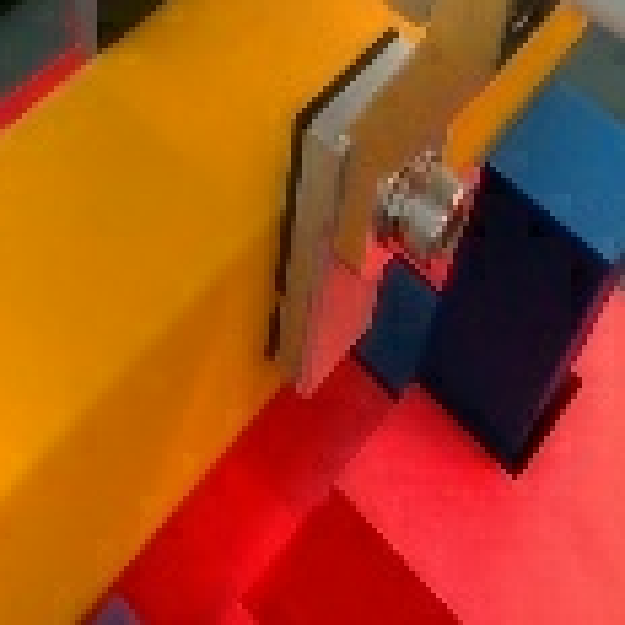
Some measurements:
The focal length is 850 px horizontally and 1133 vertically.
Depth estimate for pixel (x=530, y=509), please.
21.4 cm

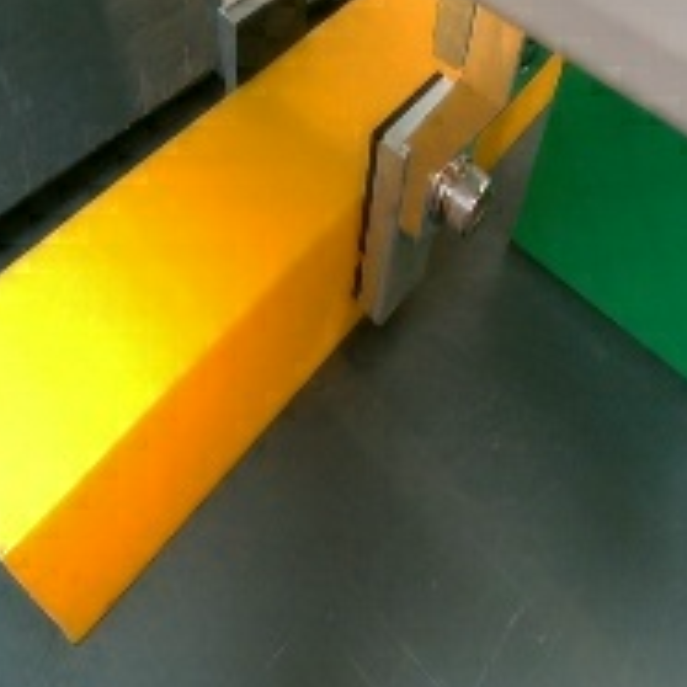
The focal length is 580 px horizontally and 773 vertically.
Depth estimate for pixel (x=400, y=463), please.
13.2 cm

